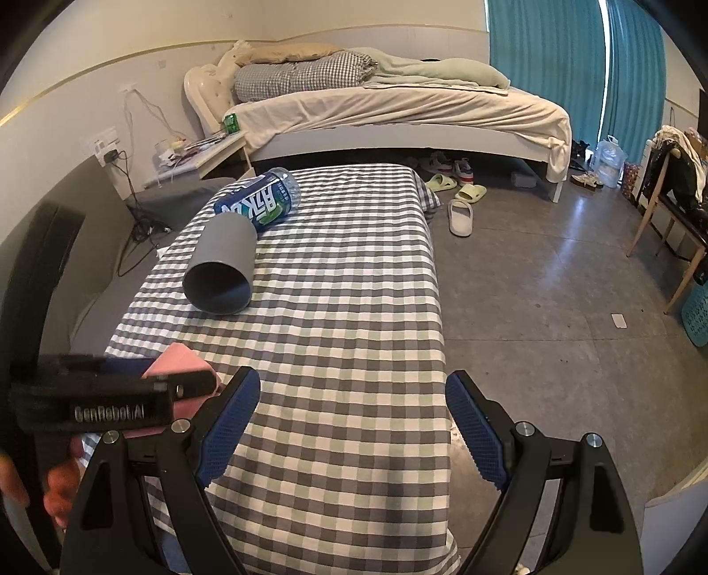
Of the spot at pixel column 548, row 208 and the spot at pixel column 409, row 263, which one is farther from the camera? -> The spot at pixel column 548, row 208
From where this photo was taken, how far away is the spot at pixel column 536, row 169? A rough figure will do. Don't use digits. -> One thousand three hundred seventy-four millimetres
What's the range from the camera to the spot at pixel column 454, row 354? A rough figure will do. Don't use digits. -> Seven hundred fifty-six millimetres
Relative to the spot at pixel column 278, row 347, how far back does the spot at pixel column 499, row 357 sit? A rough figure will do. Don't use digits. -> Four hundred ninety-five millimetres
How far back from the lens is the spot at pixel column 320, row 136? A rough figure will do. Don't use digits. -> One thousand two hundred fifty-five millimetres
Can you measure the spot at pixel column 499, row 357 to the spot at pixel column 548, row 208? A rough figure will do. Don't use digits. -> One thousand one hundred six millimetres
